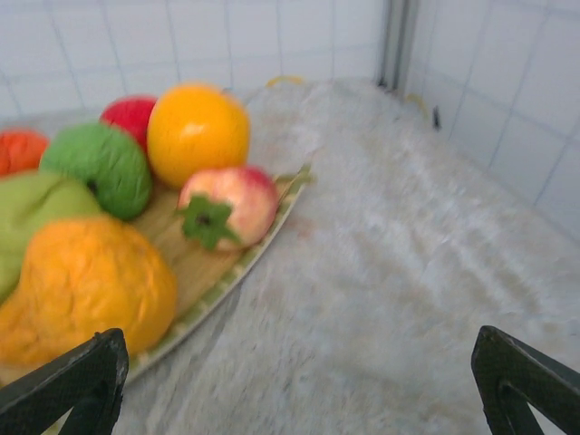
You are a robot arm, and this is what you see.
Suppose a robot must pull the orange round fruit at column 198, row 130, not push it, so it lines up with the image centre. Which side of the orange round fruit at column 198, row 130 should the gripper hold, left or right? Right.
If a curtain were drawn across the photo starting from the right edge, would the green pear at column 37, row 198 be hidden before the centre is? No.
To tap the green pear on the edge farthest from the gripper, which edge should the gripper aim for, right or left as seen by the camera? Left.
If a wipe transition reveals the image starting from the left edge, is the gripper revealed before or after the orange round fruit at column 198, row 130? After.
